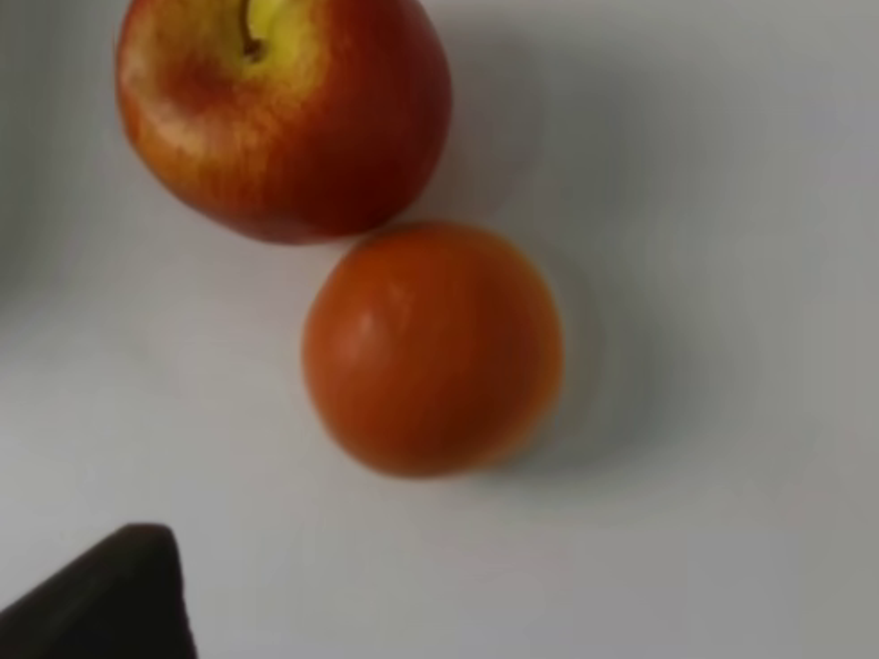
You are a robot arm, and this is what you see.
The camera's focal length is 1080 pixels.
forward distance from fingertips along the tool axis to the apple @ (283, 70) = 5.8 in
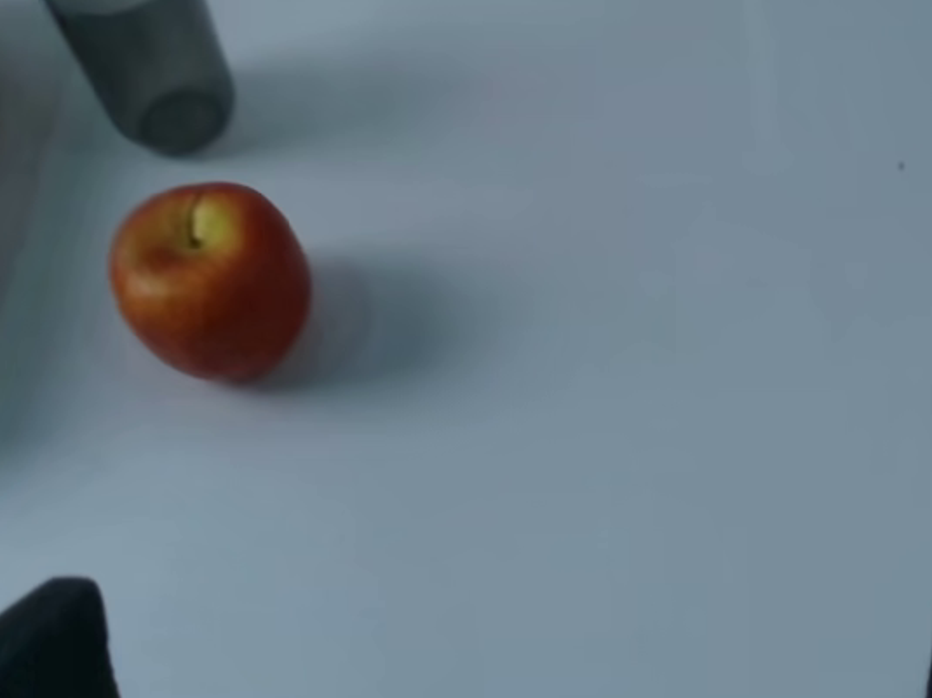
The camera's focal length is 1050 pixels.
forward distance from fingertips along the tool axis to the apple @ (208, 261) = 11.4 in
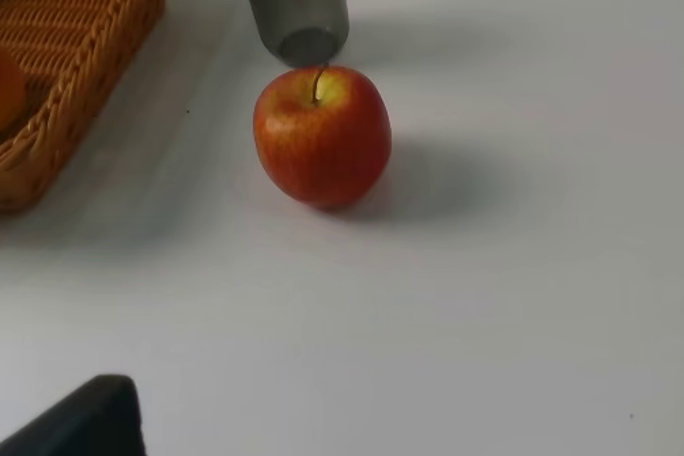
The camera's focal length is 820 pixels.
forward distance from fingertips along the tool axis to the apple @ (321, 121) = 12.7 in
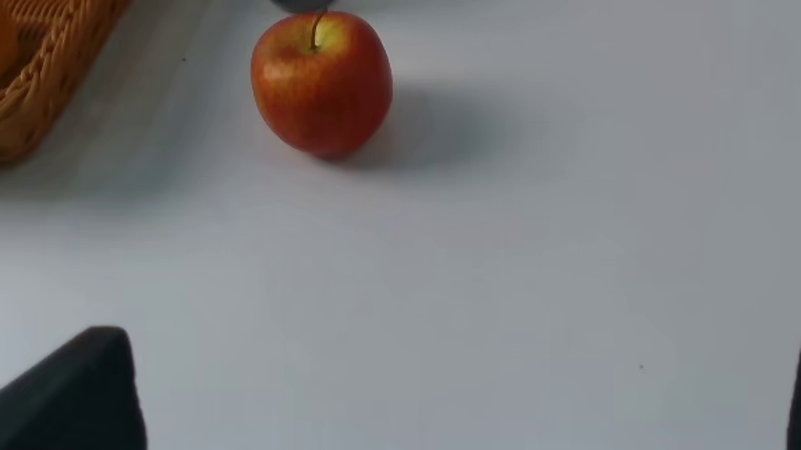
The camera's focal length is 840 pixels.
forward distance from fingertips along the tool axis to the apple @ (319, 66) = 12.7 in
